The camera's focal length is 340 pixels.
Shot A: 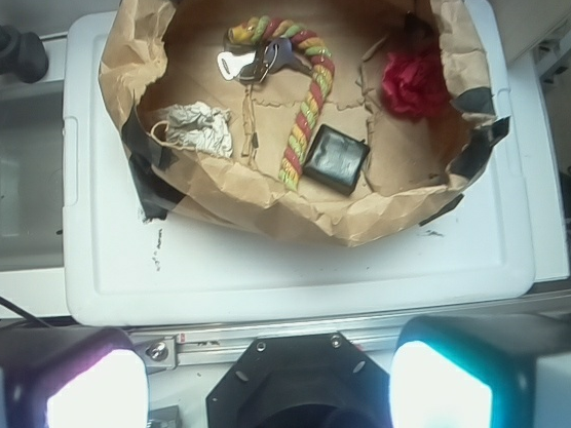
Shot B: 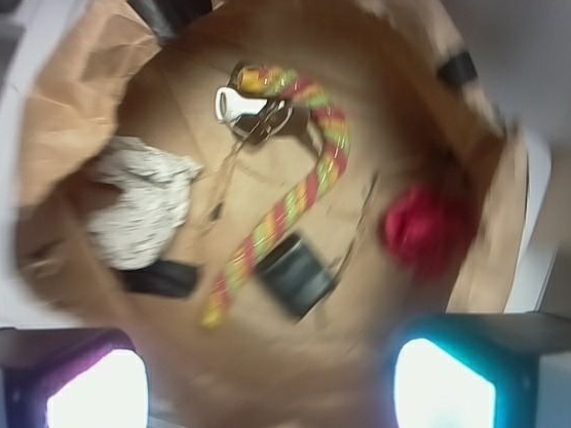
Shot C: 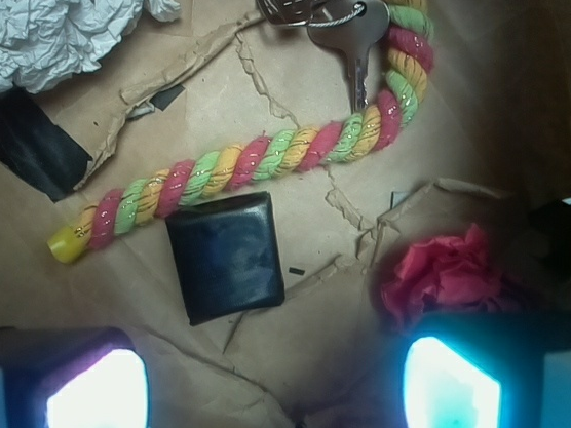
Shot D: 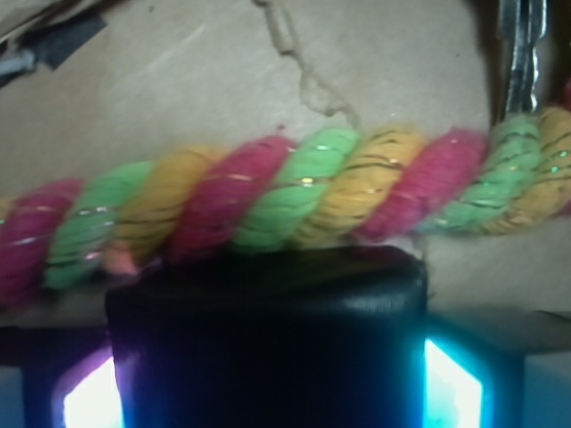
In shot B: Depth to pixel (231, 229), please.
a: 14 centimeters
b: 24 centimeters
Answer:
b
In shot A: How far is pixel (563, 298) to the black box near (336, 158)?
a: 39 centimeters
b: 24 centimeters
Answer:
b
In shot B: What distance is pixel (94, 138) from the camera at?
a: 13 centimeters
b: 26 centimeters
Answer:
a
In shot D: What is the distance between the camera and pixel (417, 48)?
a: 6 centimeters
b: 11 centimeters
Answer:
a
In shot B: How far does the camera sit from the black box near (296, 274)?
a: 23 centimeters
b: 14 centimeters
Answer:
a
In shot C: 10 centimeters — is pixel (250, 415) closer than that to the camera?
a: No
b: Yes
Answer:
a
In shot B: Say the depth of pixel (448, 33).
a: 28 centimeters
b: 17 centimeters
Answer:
b
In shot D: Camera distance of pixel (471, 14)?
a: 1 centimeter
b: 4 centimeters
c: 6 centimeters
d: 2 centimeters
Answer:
c
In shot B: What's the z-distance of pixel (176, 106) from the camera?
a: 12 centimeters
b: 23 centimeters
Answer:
b
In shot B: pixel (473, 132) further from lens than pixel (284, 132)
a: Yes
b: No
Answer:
b
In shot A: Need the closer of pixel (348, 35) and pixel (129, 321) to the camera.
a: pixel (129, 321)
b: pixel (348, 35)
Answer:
a
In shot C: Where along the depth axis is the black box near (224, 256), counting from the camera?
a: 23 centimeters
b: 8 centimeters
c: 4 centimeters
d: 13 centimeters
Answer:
d
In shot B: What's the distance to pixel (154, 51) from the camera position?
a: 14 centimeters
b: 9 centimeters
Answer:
a
